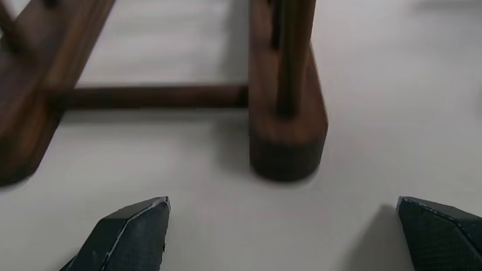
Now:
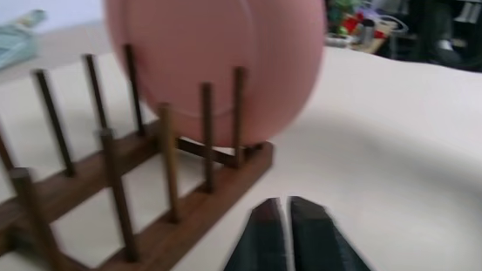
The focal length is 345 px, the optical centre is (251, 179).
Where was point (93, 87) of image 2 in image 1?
out of view
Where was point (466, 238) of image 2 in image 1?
out of view
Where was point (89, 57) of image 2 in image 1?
out of view
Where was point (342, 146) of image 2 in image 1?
out of view
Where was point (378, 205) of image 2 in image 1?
out of view
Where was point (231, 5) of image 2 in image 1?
out of view
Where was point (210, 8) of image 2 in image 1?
out of view
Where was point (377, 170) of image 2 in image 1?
out of view
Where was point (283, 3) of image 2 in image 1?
out of view
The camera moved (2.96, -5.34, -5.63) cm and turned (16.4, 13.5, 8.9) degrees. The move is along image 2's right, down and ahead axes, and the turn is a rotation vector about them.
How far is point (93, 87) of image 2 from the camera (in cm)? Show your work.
In image 1: out of view, so can't triangulate
Depth ~ 23.8 cm
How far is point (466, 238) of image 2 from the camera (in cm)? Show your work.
In image 1: out of view, so can't triangulate
Depth ~ 23.6 cm
